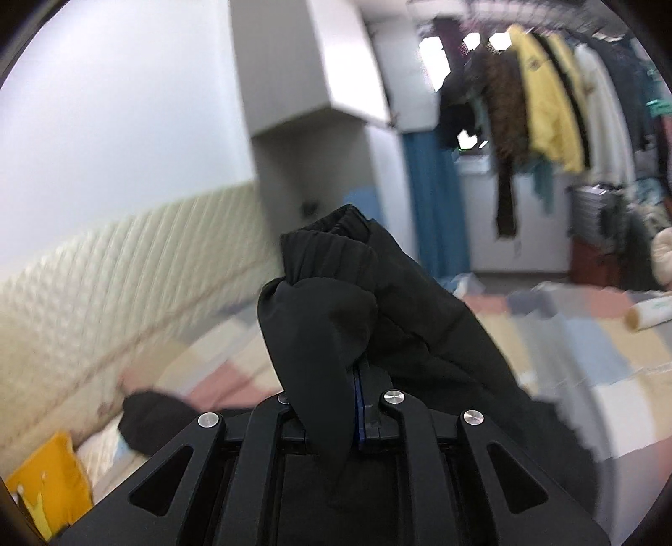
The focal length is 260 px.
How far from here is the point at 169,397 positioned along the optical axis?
44.0 centimetres

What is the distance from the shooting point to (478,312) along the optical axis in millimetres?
647

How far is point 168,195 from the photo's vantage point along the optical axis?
793 millimetres

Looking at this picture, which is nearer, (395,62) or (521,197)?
(395,62)

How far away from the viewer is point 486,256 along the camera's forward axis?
1.840m

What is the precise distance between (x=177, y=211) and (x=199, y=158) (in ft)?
1.065

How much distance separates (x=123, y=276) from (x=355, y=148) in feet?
3.741

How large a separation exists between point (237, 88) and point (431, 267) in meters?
1.800

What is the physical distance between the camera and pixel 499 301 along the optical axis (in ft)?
2.170

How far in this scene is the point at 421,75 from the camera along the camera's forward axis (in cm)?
134.5

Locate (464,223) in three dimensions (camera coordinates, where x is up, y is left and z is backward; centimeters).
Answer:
(43.0, -100.4, -177.5)

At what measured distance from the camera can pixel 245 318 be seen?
755mm

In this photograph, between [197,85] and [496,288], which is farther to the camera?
[496,288]

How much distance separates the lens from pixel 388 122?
4.391 feet

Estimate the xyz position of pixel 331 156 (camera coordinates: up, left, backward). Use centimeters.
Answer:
(64.2, 1.3, -123.8)

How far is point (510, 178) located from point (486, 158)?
2.561ft

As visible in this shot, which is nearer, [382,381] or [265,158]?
[382,381]
